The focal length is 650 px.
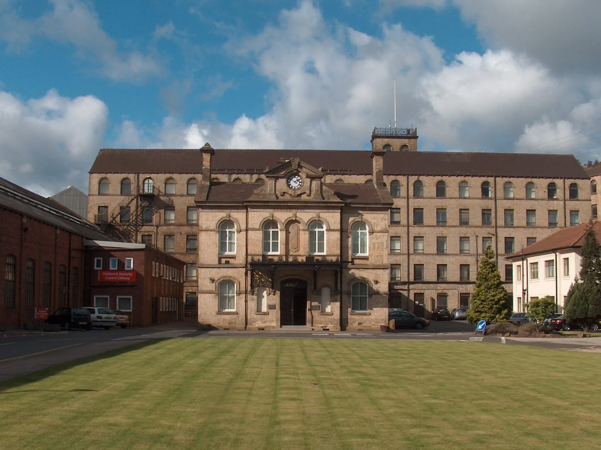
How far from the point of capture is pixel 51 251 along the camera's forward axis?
4566cm

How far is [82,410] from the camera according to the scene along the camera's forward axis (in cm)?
1070

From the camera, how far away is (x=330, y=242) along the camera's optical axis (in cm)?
4462

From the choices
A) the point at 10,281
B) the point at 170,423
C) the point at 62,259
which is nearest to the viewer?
the point at 170,423

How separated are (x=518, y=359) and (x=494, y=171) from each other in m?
60.0

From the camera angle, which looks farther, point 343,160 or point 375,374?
point 343,160

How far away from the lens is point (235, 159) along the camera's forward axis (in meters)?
78.4

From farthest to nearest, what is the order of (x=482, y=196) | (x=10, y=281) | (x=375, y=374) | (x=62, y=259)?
1. (x=482, y=196)
2. (x=62, y=259)
3. (x=10, y=281)
4. (x=375, y=374)

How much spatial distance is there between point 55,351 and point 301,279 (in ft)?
80.2

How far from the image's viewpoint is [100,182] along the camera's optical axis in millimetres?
76562

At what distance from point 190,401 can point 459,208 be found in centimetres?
6774

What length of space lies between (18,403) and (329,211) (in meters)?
34.6

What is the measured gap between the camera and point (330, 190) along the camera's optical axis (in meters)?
45.5

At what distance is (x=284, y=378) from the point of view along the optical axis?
14.8 m

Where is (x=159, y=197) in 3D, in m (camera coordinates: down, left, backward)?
(-3.28, 16.52, -76.62)

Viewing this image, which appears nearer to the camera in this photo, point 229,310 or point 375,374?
point 375,374

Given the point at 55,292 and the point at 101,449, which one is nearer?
the point at 101,449

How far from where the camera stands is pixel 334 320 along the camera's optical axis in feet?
144

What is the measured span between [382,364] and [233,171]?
196 ft

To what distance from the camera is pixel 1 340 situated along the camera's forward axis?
95.7ft

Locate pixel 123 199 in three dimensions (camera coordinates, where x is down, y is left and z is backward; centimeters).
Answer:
(-299, 2057, -7606)

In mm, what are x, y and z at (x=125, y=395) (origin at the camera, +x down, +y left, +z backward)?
(3185, 3267, -12227)

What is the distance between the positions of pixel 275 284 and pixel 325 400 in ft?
104
